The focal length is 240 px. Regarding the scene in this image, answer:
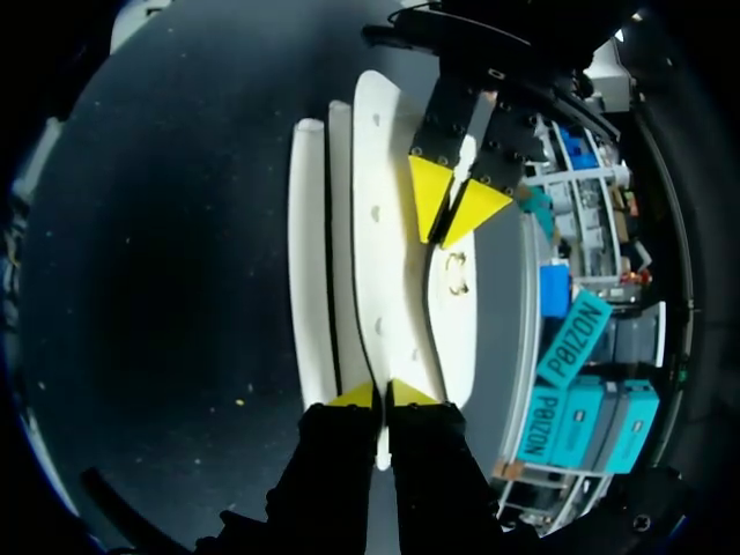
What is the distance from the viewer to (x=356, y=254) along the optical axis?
9.3cm

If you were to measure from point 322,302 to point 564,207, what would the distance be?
2.870 m

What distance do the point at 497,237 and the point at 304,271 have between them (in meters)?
0.345

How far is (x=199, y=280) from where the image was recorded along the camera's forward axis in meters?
0.090

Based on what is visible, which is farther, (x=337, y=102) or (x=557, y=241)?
(x=557, y=241)

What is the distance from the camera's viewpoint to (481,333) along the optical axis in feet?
1.006

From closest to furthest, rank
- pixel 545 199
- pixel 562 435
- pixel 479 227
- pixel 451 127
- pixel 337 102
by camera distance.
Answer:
pixel 451 127
pixel 337 102
pixel 479 227
pixel 562 435
pixel 545 199

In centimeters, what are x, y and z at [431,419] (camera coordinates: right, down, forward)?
(1.7, 4.6, 7.6)

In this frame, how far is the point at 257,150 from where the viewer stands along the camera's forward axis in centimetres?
10.7

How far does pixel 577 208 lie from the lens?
189.4cm

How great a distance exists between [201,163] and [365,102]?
0.086 metres

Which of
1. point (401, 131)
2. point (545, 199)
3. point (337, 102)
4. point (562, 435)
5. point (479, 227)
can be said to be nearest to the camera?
point (401, 131)

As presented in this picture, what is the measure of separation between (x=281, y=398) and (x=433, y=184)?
0.434 ft

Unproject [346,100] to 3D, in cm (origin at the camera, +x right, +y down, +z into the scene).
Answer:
(-2.8, -14.7, 14.9)

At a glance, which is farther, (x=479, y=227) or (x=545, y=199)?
(x=545, y=199)

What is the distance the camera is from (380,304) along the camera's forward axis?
105mm

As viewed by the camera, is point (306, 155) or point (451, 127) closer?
point (451, 127)

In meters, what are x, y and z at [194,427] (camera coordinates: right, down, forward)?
(-0.092, 0.069, 0.079)

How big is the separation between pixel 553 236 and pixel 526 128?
237.3 centimetres

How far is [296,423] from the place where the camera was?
0.121 metres

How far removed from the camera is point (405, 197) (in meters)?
0.115

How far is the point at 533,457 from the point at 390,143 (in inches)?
45.46

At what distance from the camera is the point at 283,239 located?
12.2 centimetres
